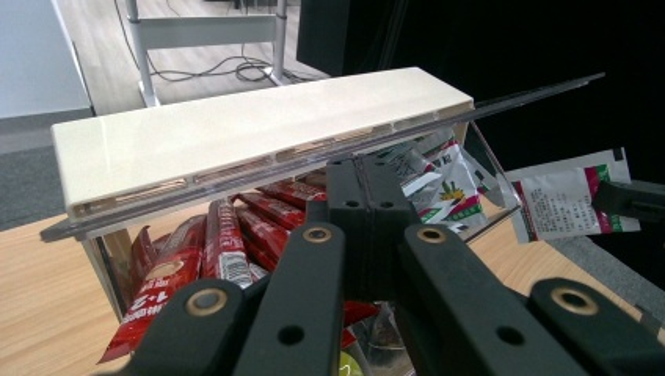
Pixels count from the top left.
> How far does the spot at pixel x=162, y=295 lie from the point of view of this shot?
~13.1 cm
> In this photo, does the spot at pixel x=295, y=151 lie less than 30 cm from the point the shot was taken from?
Yes
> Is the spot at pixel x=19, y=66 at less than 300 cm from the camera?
Yes
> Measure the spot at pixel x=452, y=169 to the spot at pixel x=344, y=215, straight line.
~19.7 cm
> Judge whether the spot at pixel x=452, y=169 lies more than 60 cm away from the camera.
No
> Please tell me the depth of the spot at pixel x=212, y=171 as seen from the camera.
~16.4 cm
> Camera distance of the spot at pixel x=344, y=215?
~9.0 cm
